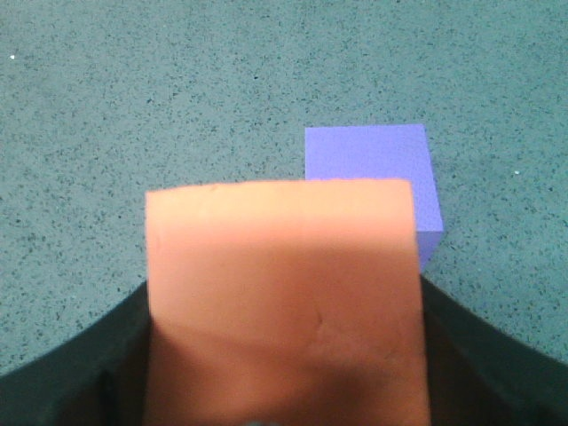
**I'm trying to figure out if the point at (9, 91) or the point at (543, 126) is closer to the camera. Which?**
The point at (543, 126) is the nearer one.

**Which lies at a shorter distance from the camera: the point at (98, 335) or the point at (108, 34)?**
the point at (98, 335)

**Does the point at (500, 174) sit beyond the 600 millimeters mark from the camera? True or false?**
False

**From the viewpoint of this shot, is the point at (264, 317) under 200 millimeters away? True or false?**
True

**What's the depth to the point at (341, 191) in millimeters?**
About 91 millimeters.

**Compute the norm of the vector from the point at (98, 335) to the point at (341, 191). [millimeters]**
Best guess: 54 millimeters.

